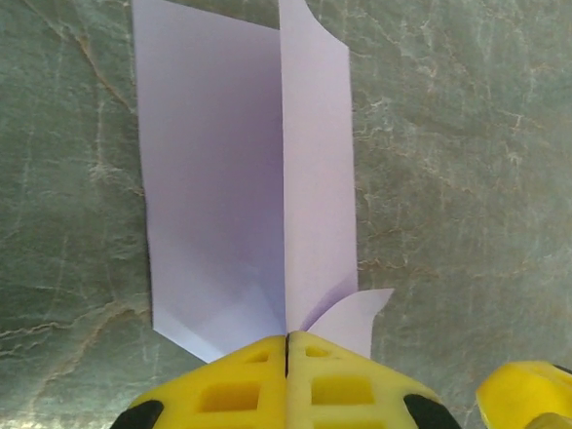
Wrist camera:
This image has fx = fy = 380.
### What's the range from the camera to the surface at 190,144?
125 millimetres

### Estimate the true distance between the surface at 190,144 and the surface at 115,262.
43 millimetres

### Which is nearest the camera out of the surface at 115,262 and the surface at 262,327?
the surface at 115,262

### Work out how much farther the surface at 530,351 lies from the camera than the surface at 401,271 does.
137 millimetres

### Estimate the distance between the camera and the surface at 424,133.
211 millimetres

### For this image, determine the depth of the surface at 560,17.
332 millimetres

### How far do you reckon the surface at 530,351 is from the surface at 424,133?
260 millimetres

